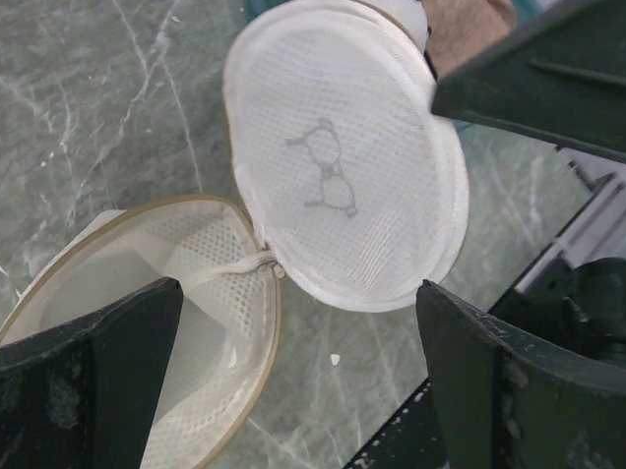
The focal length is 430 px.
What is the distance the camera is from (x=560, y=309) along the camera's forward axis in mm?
402

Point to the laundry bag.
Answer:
[194,284]

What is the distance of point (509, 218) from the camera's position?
1.660ft

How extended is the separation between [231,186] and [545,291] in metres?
0.37

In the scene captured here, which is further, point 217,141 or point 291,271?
point 217,141

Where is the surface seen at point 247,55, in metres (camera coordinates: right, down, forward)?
(-0.032, -0.088, 0.208)

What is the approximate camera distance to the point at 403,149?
178mm

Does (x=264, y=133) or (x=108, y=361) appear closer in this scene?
(x=108, y=361)

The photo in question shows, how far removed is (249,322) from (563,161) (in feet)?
1.67

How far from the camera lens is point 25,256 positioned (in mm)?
335

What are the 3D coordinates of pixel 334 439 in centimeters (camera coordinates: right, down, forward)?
(1.8, 17.6, 36.3)

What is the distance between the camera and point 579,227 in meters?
0.54

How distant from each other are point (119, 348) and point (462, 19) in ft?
1.75

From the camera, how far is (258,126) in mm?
227

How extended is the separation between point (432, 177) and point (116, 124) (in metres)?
0.33

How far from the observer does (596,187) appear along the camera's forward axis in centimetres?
57.7

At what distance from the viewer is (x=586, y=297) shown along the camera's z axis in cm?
35.5

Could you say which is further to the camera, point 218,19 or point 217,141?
point 218,19
